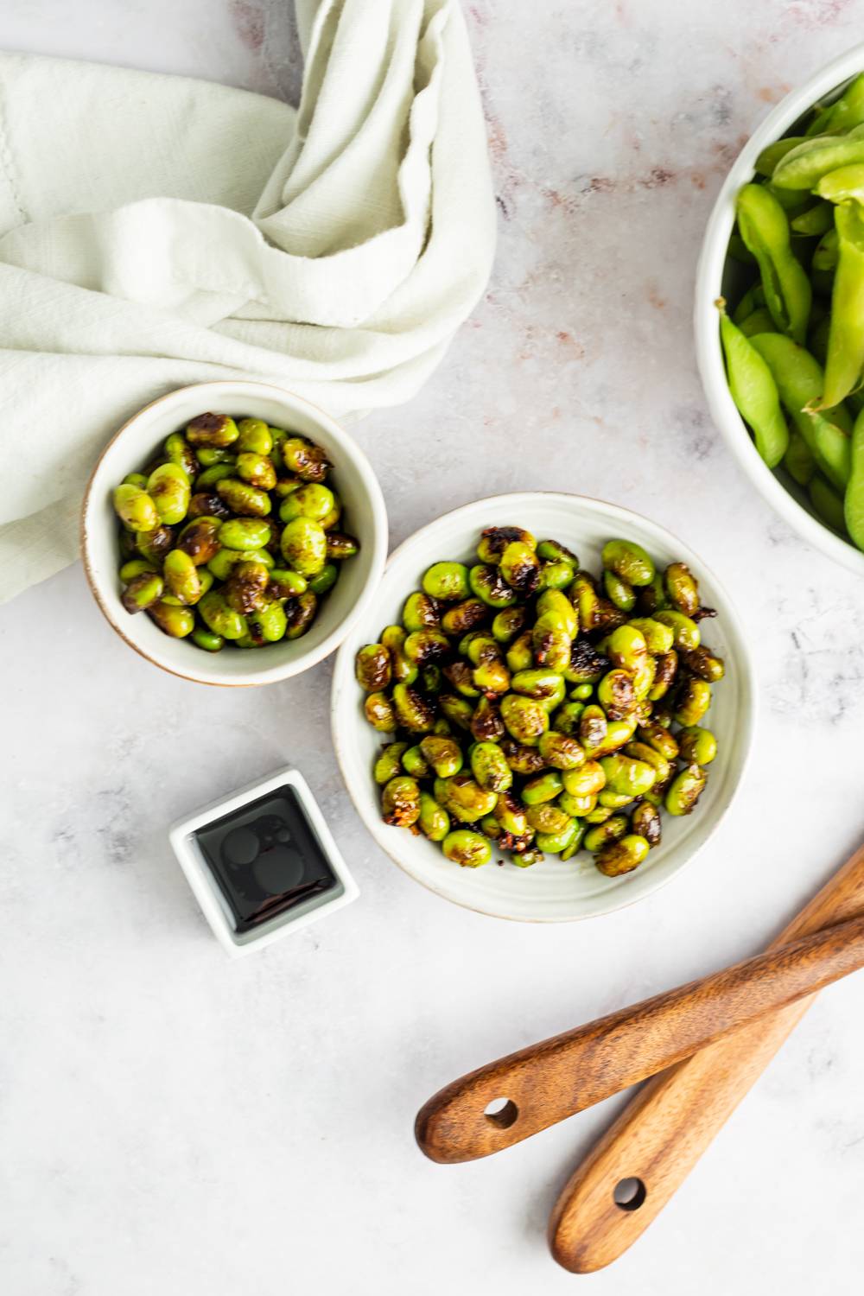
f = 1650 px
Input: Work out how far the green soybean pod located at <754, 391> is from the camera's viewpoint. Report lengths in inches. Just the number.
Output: 18.0
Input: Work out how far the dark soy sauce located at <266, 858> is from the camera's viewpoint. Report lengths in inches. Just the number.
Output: 19.7
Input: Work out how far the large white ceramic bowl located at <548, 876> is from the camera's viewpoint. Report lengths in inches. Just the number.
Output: 19.5
